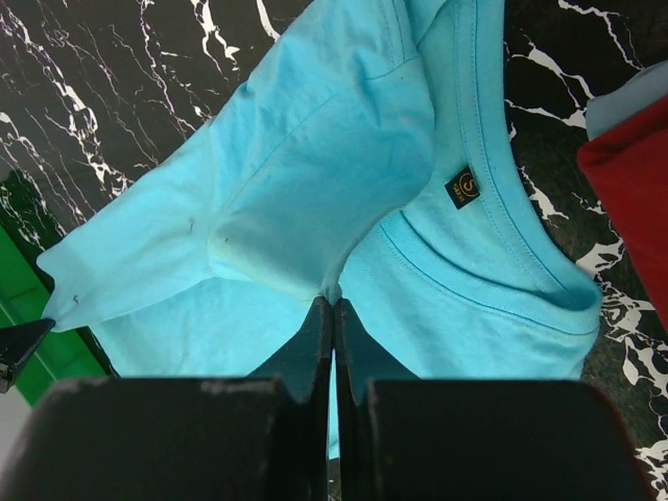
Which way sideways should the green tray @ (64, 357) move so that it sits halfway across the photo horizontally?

right

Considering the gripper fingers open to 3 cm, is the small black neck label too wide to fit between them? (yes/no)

no

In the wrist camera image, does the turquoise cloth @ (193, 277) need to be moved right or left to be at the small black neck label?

right

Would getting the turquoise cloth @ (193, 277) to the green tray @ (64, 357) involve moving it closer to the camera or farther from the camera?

farther

